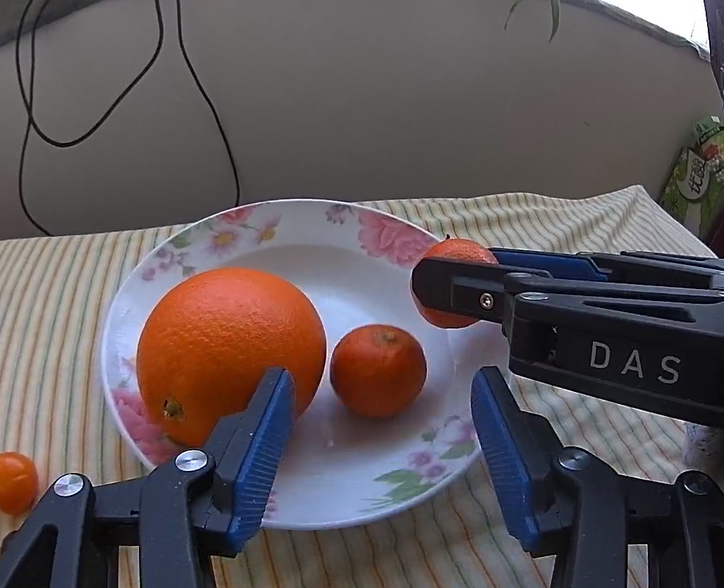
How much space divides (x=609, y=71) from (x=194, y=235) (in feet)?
1.890

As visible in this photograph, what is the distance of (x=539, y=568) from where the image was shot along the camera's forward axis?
13.4cm

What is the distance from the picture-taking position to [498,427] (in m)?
0.091

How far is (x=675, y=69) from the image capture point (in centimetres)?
48.7

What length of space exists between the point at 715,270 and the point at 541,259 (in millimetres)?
71

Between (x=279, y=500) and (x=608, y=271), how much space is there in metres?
0.145

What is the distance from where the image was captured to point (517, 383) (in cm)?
20.3

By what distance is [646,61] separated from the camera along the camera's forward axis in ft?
1.545

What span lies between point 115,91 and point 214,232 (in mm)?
266

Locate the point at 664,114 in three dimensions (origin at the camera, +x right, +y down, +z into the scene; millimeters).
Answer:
(505, -293, 547)

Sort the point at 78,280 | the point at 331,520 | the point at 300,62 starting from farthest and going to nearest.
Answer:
1. the point at 300,62
2. the point at 78,280
3. the point at 331,520

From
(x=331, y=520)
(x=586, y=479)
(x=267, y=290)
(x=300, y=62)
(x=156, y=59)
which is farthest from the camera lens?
(x=300, y=62)

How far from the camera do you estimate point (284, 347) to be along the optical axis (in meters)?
0.131

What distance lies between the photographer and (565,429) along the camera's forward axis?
0.184 metres

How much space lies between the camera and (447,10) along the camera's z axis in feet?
1.252

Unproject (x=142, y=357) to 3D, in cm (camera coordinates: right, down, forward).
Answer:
(-7.3, 2.2, 13.0)

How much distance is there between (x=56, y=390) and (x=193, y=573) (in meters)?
0.171

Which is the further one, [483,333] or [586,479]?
[483,333]

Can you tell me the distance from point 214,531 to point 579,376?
0.255 ft

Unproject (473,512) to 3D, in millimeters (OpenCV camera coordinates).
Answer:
(43, 88, 153)

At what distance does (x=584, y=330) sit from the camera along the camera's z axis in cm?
7.9

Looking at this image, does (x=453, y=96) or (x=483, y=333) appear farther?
(x=453, y=96)

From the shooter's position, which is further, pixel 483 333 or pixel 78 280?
pixel 78 280
